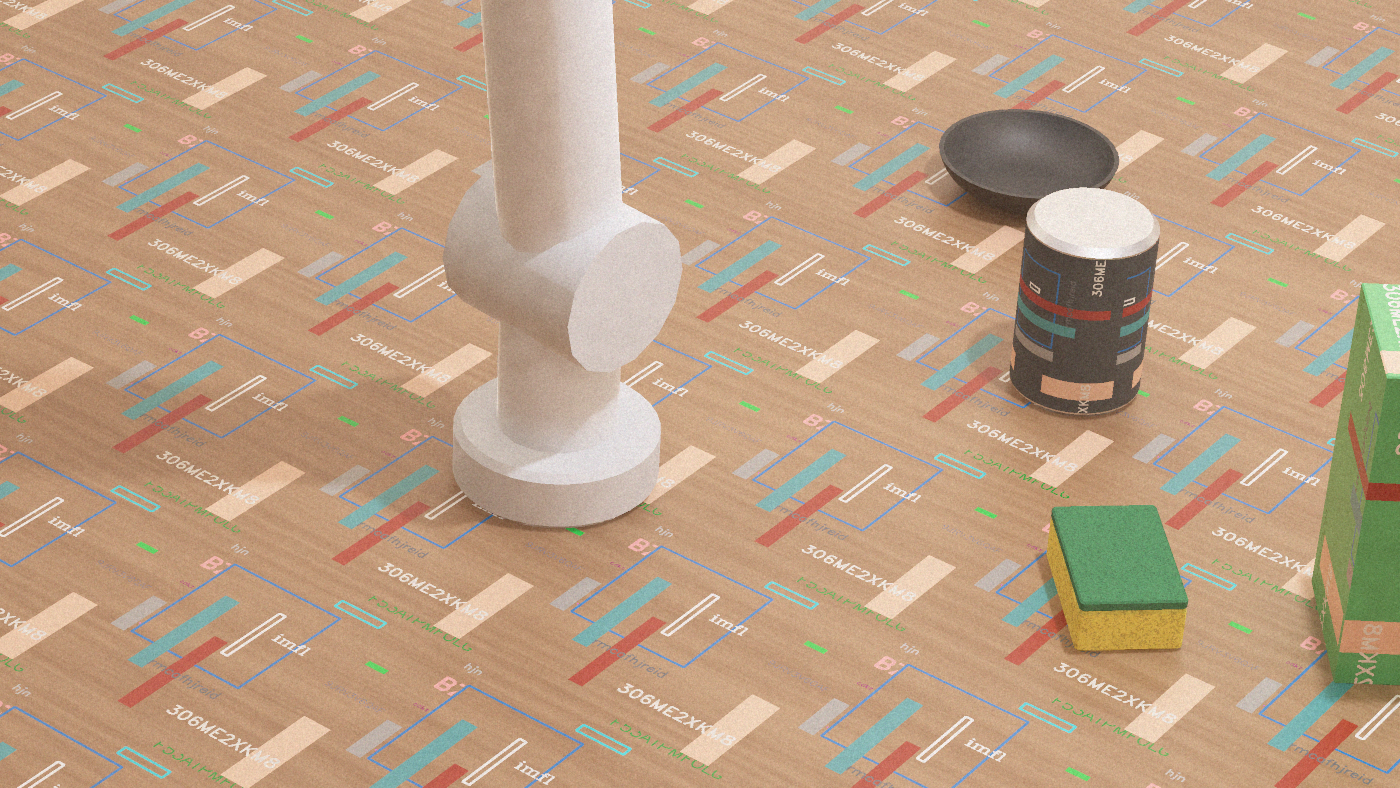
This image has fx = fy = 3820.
Where along the depth axis is the surface at (1107,520), counting from the camera? Tell me briefly.
Depth: 7 ft.
What's the straight distance from the can near (1084,301) over to the bowl near (1025,156)? Tell me briefly.
~1 ft
camera to the can near (1084,301) distance pls
Tell me briefly.
It's 7 ft away.
Is the camera more than 3.2 ft away from the bowl near (1025,156)? (yes/no)
yes
Now determine: the surface at (1012,193) or the sponge near (1116,578), which is farther from the camera? Tell me briefly.
The surface at (1012,193) lies farther out.
